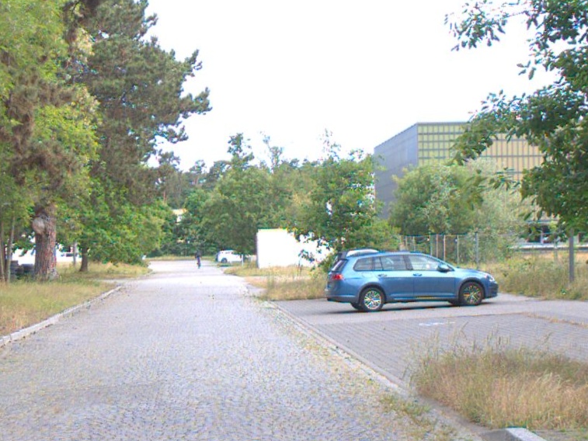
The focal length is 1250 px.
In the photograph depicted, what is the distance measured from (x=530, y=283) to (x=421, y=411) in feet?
85.9

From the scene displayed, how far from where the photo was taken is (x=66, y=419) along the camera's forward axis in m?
11.6

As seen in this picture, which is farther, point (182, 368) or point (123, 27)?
point (123, 27)

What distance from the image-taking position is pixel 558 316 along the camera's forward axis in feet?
87.9

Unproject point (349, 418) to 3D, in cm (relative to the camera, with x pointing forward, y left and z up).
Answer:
(1179, -51, -177)

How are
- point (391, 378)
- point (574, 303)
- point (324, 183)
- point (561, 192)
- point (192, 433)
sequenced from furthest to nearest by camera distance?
point (324, 183) > point (574, 303) > point (391, 378) > point (561, 192) > point (192, 433)

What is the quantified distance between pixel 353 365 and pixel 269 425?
23.1 feet

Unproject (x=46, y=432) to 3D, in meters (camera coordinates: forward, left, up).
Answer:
(10.89, 2.18, -1.78)

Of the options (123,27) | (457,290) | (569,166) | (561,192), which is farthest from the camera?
(123,27)

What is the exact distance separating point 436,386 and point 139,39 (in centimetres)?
4367

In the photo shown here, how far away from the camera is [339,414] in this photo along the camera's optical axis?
1202 centimetres

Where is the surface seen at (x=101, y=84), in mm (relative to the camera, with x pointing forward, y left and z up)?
(46968, 7242, 4907)

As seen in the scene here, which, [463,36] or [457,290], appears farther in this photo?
[457,290]

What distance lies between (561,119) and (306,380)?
4.94 m

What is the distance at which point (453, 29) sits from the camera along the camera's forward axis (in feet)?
42.2

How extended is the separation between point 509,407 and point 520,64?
3.82 meters

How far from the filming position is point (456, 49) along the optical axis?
41.9 ft

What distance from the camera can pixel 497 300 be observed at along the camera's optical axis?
34935mm

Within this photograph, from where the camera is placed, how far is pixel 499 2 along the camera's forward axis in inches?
495

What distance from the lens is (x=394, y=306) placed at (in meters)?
34.4

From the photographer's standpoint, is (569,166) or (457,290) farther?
(457,290)

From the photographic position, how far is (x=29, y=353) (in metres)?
20.9

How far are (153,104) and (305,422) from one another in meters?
38.6
